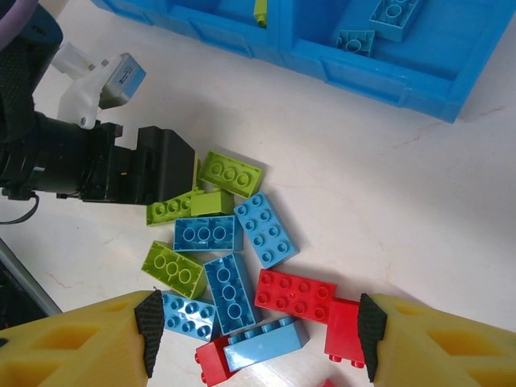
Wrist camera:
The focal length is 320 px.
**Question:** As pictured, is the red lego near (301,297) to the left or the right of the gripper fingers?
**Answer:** right

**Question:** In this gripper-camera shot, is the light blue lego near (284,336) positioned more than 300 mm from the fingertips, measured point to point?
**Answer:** no

